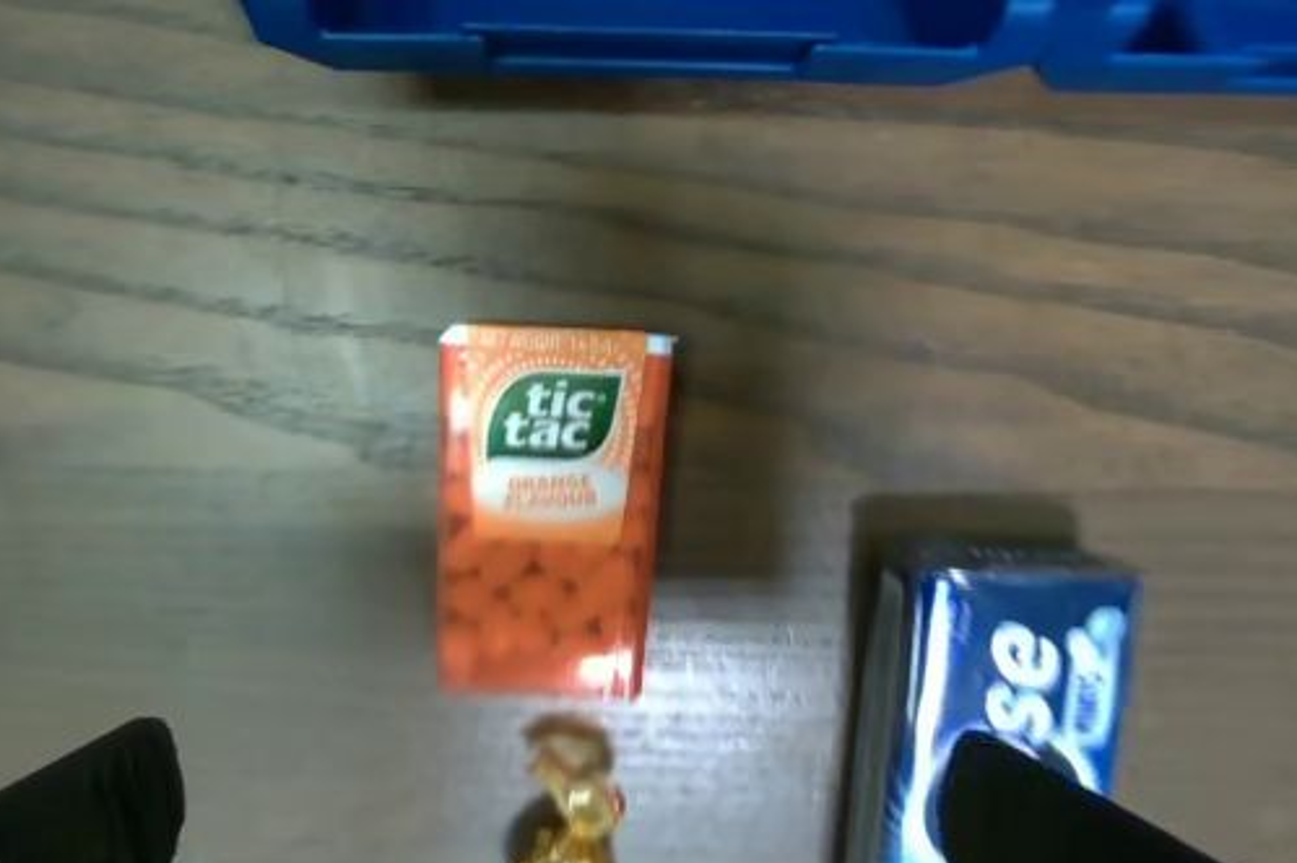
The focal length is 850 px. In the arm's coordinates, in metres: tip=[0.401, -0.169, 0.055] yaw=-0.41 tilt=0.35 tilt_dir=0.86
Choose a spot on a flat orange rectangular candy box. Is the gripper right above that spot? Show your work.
Flat orange rectangular candy box: pixel (547, 508)
Spot straight below the gripper: (531, 638)
Offset right in the image ≈ 0.002 m
Offset up in the image ≈ 0.024 m
Image right, in the arm's axes = (cos(yaw), sin(yaw)) = (cos(-0.41), sin(-0.41)) = (0.917, -0.399)
Image up, in the arm's axes = (-sin(yaw), cos(yaw)) = (0.399, 0.917)
Move = offset right × image right + offset up × image up = 0.002 × (0.917, -0.399) + 0.024 × (0.399, 0.917) = (0.011, 0.021) m
Goal = tip + move = (0.401, -0.169) + (0.011, 0.021) = (0.412, -0.148) m
Distance to move = √(0.011² + 0.021²) = 0.024 m
Lined up (within 0.02 m)? 0.024 ≥ 0.02, so no
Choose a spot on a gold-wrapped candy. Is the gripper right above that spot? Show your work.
Gold-wrapped candy: pixel (567, 846)
Spot straight below the gripper: (531, 638)
Offset right in the image ≈ 0.007 m
Offset up in the image ≈ -0.044 m
Image right, in the arm's axes = (cos(yaw), sin(yaw)) = (cos(-0.41), sin(-0.41)) = (0.917, -0.399)
Image up, in the arm's axes = (-sin(yaw), cos(yaw)) = (0.399, 0.917)
Move = offset right × image right + offset up × image up = 0.007 × (0.917, -0.399) + (-0.044) × (0.399, 0.917) = (-0.011, -0.043) m
Goal = tip + move = (0.401, -0.169) + (-0.011, -0.043) = (0.390, -0.212) m
Distance to move = √((-0.011)² + (-0.043)²) = 0.044 m
Lined up (within 0.02 m)? 0.044 ≥ 0.02, so no
